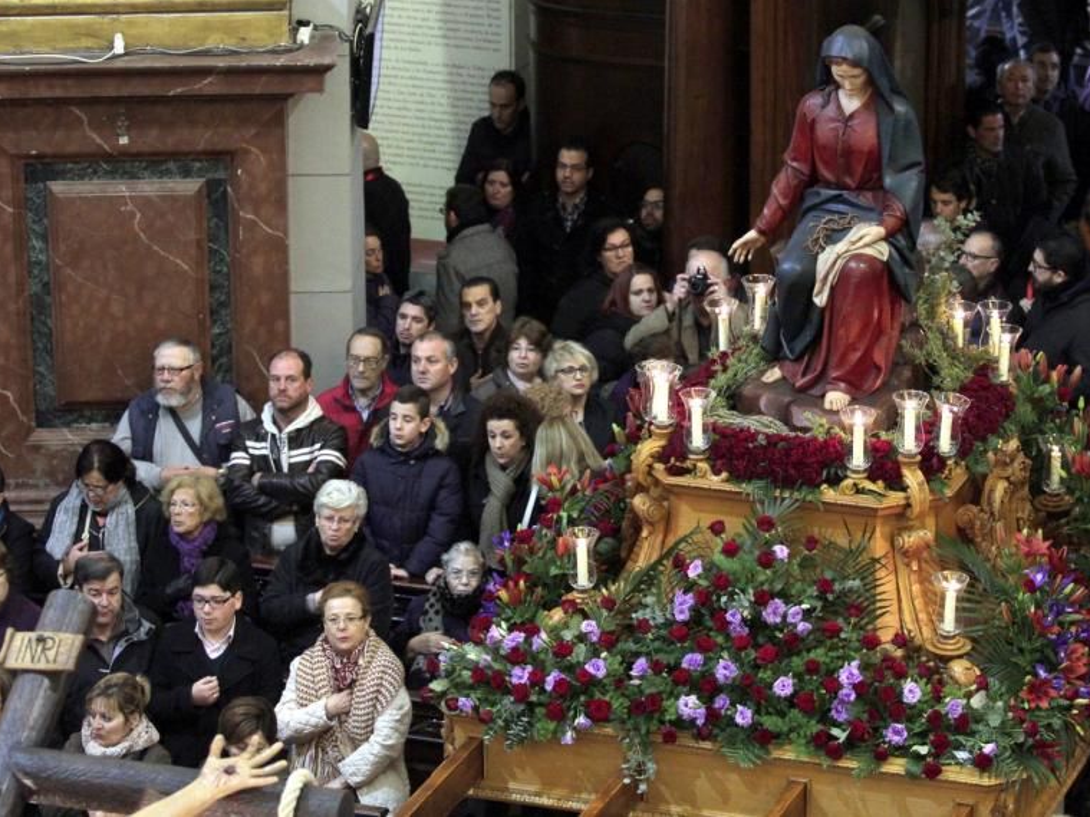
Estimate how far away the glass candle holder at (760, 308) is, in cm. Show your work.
Edge pixels: (764, 273), (752, 334)
Physical size: about 23.4 cm
Apparent size = sqrt((764 - 752)^2 + (334 - 273)^2) = 62 px
Focal length: about 3310 px
Depth = focal length * physical size / apparent size = 3310 * 23.4 / 62 = 1249.3 cm
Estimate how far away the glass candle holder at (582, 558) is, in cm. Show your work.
Edge pixels: (583, 525), (583, 591)
Physical size: about 24.0 cm
Apparent size = 591 - 525 = 66 px
Depth = focal length * physical size / apparent size = 3310 * 24.0 / 66 = 1203.6 cm
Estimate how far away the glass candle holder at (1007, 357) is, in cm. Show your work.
Edge pixels: (1012, 324), (999, 382)
Physical size: about 22.9 cm
Apparent size = sqrt((1012 - 999)^2 + (382 - 324)^2) = 59 px
Depth = focal length * physical size / apparent size = 3310 * 22.9 / 59 = 1284.7 cm
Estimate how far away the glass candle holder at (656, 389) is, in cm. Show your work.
Edge pixels: (660, 359), (657, 428)
Physical size: about 24.9 cm
Apparent size = sqrt((660 - 657)^2 + (428 - 359)^2) = 69 px
Depth = focal length * physical size / apparent size = 3310 * 24.9 / 69 = 1194.5 cm
